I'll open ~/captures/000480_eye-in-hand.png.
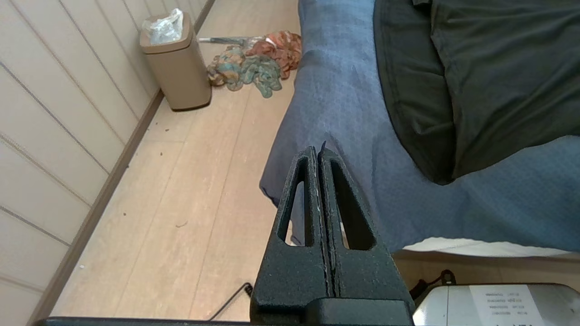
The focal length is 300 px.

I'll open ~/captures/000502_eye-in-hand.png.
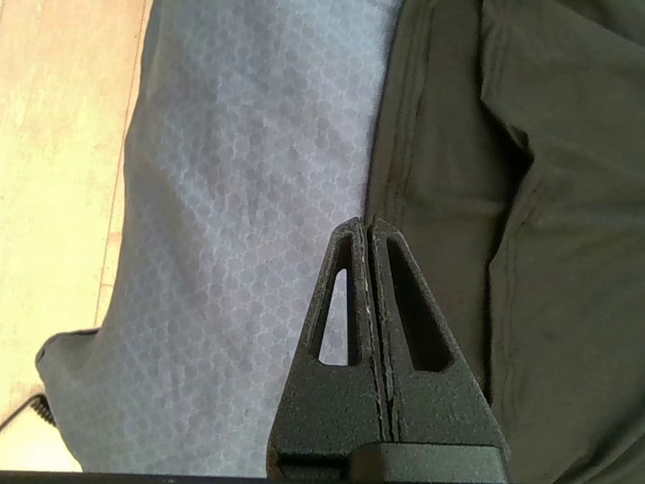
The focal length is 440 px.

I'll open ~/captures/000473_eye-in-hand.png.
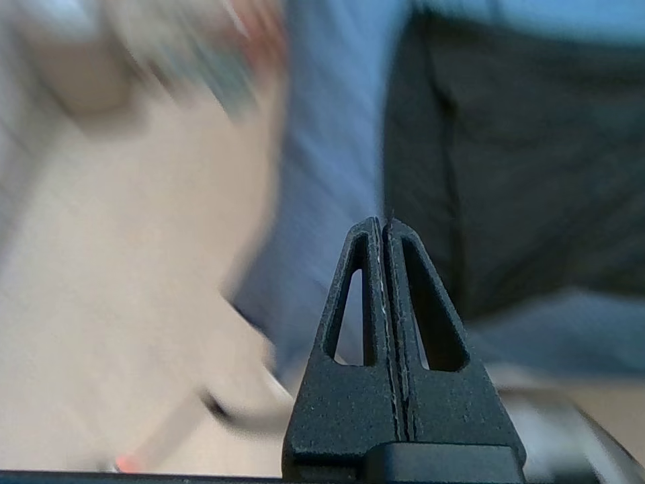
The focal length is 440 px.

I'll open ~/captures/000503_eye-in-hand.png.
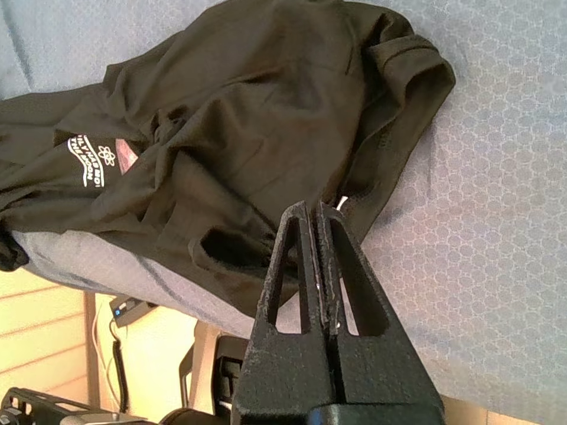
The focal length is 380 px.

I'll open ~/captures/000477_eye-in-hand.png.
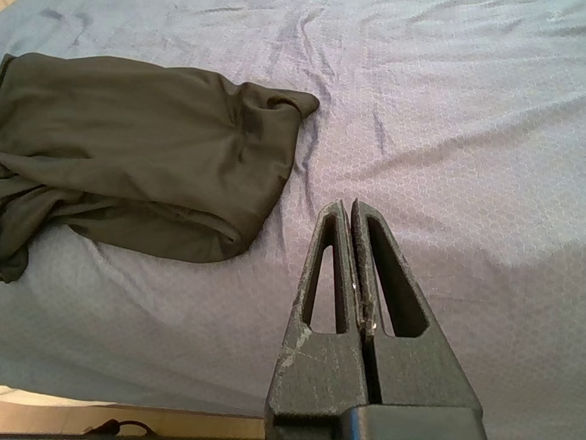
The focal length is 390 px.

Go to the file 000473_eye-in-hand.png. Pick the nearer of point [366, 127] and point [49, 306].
In the comparison between point [366, 127] and point [49, 306], the closer to the camera is point [366, 127].
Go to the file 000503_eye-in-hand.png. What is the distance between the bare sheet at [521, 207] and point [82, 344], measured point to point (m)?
The Euclidean distance from the bare sheet at [521, 207] to point [82, 344] measures 1.675 m.
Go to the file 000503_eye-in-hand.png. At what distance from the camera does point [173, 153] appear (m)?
Seen from the camera, point [173, 153] lies at a depth of 0.275 m.
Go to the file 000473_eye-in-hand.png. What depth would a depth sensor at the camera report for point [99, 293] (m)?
Point [99, 293] is at a depth of 1.124 m.
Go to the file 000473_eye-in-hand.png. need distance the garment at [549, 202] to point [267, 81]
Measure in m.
The garment at [549, 202] and point [267, 81] sit about 1.173 m from each other.
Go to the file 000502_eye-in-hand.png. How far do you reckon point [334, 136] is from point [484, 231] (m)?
The estimated distance from point [484, 231] to point [334, 136] is 0.090 m.
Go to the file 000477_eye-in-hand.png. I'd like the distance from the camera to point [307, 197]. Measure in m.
The depth at point [307, 197] is 0.345 m.
